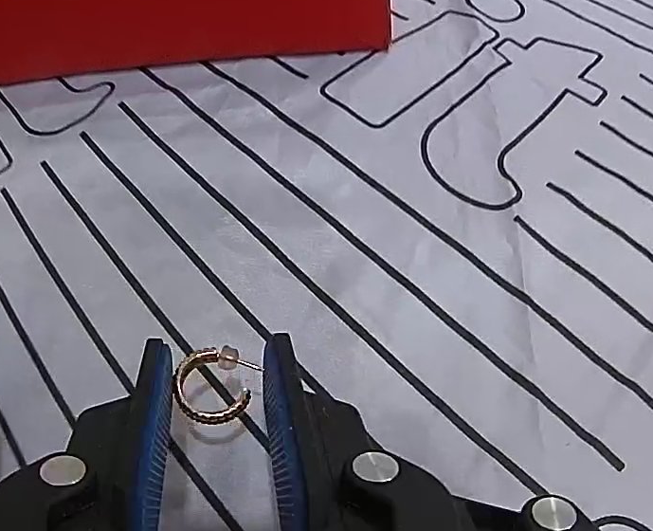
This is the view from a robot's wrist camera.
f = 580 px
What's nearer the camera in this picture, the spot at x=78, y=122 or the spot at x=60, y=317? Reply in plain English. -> The spot at x=60, y=317 sits closer.
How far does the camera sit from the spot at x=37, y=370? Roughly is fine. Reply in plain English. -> Depth: 150 mm.
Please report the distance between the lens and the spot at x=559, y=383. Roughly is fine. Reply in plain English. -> 137 mm.
